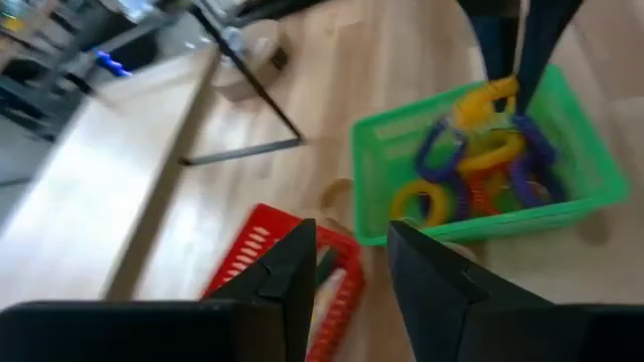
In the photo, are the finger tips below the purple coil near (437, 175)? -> Yes.
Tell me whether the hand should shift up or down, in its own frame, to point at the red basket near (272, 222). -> You'd move down.
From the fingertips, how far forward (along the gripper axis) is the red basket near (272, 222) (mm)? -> Something like 158 millimeters.
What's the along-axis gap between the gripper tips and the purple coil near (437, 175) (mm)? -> Something like 140 millimeters.
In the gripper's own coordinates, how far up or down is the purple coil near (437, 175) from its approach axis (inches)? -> Shift 0.9 inches down.
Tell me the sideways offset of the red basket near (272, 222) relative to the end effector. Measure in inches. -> Close to 2.2 inches left.
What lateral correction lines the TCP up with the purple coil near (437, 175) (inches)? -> From here, 3.0 inches right.
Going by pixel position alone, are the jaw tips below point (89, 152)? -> Yes.
